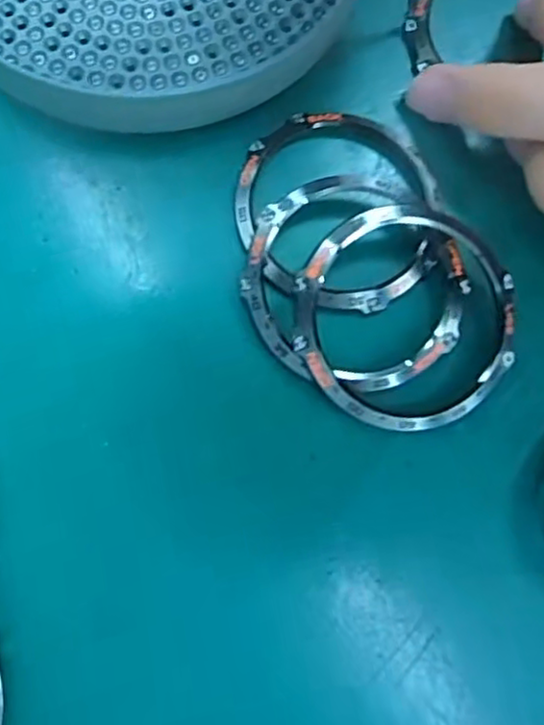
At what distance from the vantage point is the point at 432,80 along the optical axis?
0.151 meters

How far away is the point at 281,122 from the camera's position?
15.4 cm

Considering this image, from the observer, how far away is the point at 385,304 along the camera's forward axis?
0.152 m

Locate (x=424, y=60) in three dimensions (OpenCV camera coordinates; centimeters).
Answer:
(3.7, -7.5, 15.9)

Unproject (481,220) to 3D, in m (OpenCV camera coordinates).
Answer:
(0.048, -0.034, 0.160)

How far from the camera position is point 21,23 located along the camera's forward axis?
14.2cm

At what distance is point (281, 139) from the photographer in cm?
15.3

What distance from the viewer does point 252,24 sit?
0.490 ft

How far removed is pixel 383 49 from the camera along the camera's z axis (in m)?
0.165

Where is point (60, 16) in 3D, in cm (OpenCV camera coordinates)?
(-5.1, -8.4, 14.3)

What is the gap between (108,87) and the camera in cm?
14.3

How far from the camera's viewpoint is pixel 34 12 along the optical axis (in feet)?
0.466
